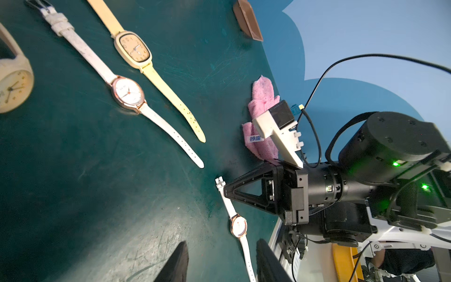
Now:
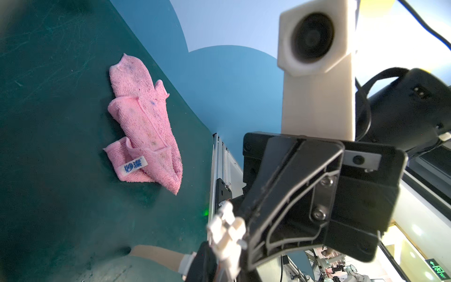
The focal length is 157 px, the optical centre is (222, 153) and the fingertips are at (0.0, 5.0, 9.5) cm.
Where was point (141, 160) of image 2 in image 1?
[260, 137]
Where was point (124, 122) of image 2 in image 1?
[255, 114]
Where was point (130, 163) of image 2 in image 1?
[254, 136]
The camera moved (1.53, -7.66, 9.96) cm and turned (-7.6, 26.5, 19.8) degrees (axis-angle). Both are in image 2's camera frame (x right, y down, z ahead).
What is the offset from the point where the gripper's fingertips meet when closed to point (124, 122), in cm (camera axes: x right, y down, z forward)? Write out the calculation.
Same point in image 1: (255, 114)
Lens distortion: small
Corrected for the turn = (255, 114) rotated by (7.6, -26.5, -19.8) degrees = (162, 93)
Disparity in x = 162 − 124 = 38 px
Pixels from centre = 162 − 222 = -60 px
Depth = (focal length × move right − pixels from centre × move ahead) ÷ disparity = (157 × 1.53 − (-60) × 9.96) ÷ 38 = (240.21 − (-597.6)) ÷ 38 = 837.81 ÷ 38 = 22.0 cm
Right of the camera ≈ -13.6 cm
Down from the camera ≈ -4.1 cm
Offset = (right, down, depth) − fingertips = (-13.6, -4.1, 22.0) − (0.0, 5.0, 9.5) = (-13.6, -9.1, 12.5) cm
Between the fingers? no
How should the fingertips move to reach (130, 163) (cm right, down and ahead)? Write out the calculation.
Same point in image 1: (254, 136)
Lens distortion: small, but non-square pixels can throw off triangulation
Depth ≈ 19.5 cm
Right of the camera = (x − centre x) × depth ÷ focal length = (130 − 222) × 19.5 ÷ 157 = -11.4 cm
Down from the camera = (y − centre y) × depth ÷ focal length = (163 − 153) × 19.5 ÷ 157 = 1.2 cm
Offset = (right, down, depth) − fingertips = (-11.4, 1.2, 19.5) − (0.0, 5.0, 9.5) = (-11.4, -3.8, 10.0) cm
Between the fingers? no
